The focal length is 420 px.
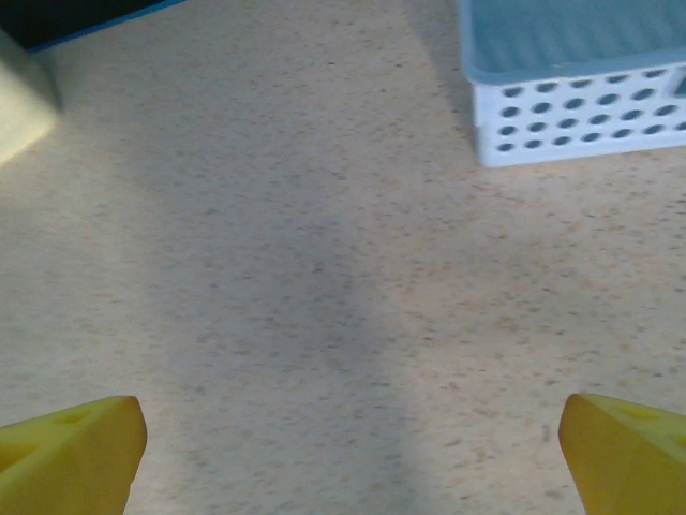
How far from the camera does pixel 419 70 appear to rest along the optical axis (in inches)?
12.34

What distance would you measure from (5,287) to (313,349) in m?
0.27

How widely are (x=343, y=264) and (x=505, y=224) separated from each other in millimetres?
99

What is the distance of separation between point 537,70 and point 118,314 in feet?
0.97

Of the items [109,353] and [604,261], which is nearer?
[604,261]

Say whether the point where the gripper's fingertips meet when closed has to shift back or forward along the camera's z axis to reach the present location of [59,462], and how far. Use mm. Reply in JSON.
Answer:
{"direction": "back", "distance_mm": 25}

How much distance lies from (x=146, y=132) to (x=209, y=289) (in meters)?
0.18

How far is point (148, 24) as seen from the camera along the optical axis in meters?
0.45

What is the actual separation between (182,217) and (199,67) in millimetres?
167

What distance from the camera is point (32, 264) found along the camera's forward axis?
33.8 cm

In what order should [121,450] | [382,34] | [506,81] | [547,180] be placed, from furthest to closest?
[382,34]
[547,180]
[506,81]
[121,450]

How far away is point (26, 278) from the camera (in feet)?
1.10

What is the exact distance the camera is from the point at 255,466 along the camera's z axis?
0.23 meters

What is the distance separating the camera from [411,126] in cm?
29.4

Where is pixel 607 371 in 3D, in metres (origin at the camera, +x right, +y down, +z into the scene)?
(0.126, 0.053, 0.200)

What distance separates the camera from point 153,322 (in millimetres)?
283

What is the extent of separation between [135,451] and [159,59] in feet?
1.40

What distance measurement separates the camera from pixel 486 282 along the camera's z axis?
23.4cm

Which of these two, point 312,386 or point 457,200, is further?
point 457,200

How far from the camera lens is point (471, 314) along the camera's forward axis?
228 millimetres

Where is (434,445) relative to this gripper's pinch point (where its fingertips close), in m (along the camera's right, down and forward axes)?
(0.043, 0.056, 0.113)

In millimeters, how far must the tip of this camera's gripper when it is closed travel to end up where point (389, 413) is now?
134

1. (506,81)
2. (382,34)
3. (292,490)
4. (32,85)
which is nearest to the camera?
(506,81)

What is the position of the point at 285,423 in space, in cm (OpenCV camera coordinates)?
(-3.2, 8.9, 23.0)

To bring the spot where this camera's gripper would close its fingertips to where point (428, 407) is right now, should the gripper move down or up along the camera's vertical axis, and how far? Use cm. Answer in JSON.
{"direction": "down", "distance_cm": 4.0}

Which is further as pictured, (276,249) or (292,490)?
(276,249)

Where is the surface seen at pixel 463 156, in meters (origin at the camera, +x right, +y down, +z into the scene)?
(0.077, -0.069, 0.272)
